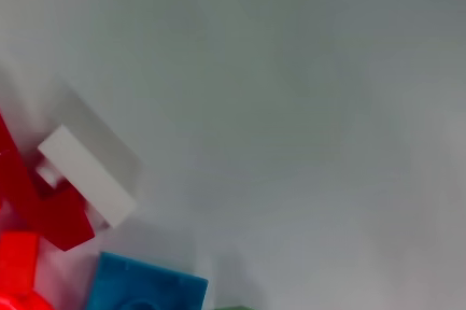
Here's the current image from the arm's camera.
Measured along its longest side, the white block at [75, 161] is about 3.1 cm.
